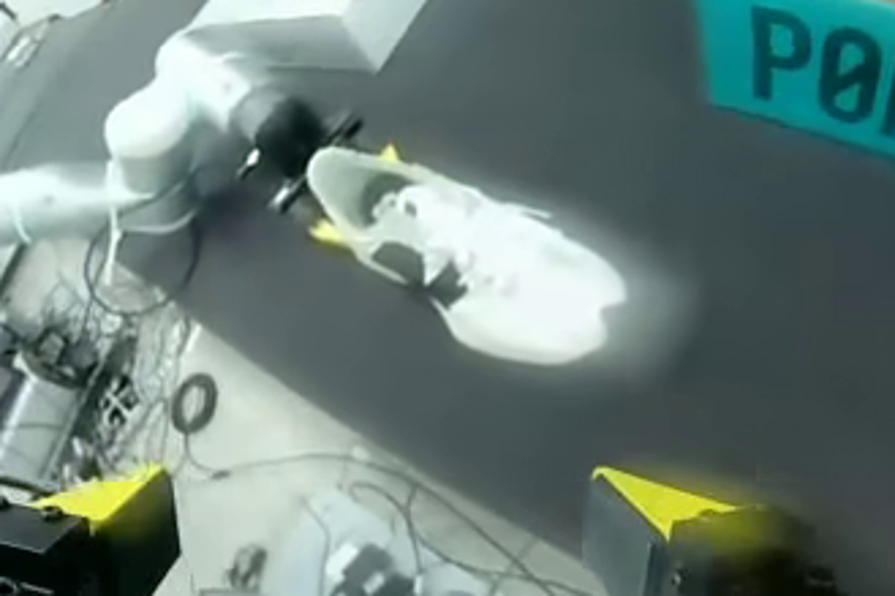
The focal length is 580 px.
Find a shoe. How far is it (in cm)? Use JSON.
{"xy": [520, 292], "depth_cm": 40.3}
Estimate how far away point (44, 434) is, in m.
1.805
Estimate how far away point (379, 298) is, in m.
0.548
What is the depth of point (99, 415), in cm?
190.2
